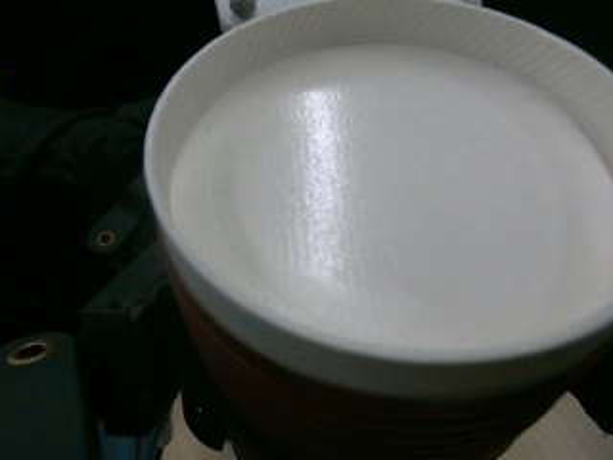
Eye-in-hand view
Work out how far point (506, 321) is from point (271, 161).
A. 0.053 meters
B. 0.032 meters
A
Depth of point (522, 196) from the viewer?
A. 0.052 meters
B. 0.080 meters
B
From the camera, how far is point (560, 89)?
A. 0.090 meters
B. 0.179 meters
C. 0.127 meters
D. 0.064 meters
A
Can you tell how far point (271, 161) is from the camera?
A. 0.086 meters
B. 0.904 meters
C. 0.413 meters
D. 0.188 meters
A
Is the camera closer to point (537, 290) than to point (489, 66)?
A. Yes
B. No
A
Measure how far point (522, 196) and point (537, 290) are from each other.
0.021 meters
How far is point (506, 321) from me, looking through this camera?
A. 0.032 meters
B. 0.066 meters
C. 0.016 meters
B
